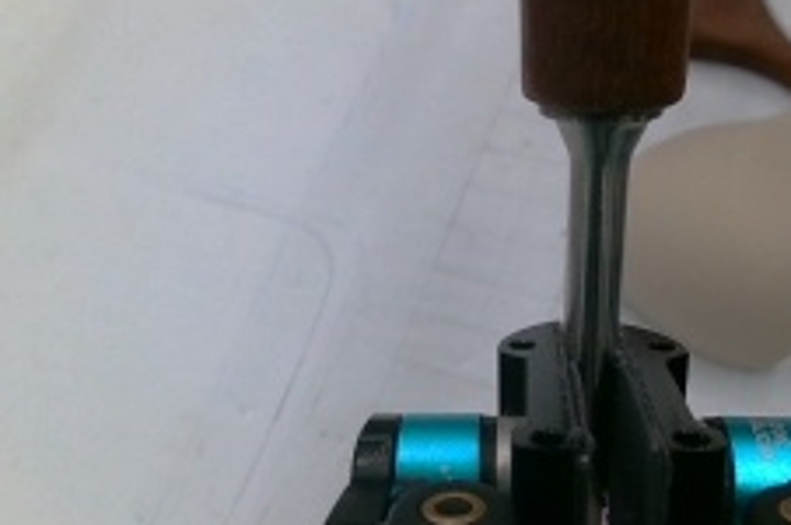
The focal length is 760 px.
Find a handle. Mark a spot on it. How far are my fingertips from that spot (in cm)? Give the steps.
Where the fingertips would meet: at (576, 402), depth ≈ 11.4 cm
Handle: at (610, 22), depth ≈ 8.1 cm
Forward = object depth − fingertip depth = 8.1 − 11.4 = -3.3 cm
Right of the fingertips ≈ 0.1 cm
Down from the fingertips ≈ -4.3 cm
Total distance = √(forward² + right² + down²) = √((-3.3)² + 0.1² + (-4.3)²) = 5.4 cm
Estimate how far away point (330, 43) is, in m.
0.33
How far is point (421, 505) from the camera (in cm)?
7.2
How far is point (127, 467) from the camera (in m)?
0.26
